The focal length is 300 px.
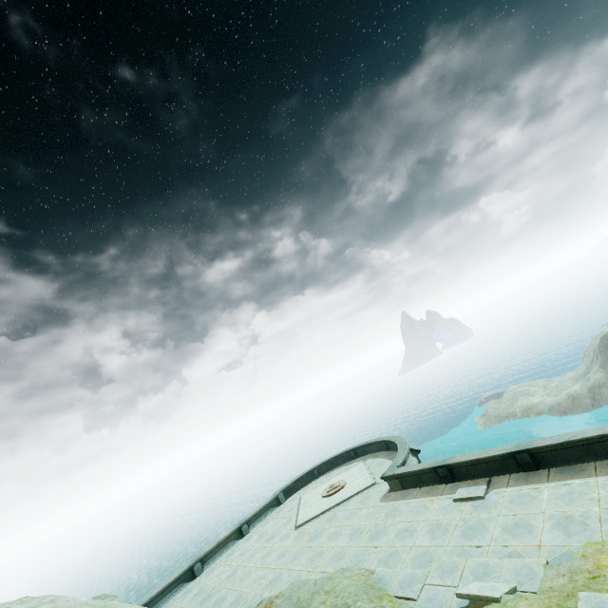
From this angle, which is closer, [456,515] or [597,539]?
[597,539]

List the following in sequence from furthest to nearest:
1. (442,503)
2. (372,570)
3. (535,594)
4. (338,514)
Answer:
(338,514) → (442,503) → (372,570) → (535,594)

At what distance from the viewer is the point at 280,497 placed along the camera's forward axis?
24.7m

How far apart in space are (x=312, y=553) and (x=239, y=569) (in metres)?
5.39

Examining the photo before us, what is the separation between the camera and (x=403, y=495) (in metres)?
15.7

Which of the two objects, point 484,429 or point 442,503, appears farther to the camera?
point 484,429

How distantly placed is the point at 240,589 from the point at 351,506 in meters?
6.79

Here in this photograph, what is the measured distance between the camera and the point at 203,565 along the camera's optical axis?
19.6m

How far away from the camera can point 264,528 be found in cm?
2125

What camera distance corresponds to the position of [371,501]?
16922 mm

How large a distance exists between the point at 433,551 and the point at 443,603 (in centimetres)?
245

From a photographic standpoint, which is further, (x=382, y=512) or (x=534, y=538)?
(x=382, y=512)

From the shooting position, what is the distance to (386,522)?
14.1 metres

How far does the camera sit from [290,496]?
25.3 metres

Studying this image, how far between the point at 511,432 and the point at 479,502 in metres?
40.5

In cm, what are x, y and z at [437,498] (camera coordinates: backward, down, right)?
(-1385, 885, 608)

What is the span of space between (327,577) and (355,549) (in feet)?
7.09

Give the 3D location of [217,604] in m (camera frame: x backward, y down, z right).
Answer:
(-14.68, 14.52, -4.20)

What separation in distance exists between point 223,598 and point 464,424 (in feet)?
168

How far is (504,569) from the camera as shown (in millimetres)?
8414

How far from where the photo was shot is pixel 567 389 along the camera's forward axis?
4381cm

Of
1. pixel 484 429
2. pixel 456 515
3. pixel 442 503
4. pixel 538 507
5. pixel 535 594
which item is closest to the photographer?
pixel 535 594

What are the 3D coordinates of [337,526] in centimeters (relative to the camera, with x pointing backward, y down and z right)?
(-1606, 1177, 178)
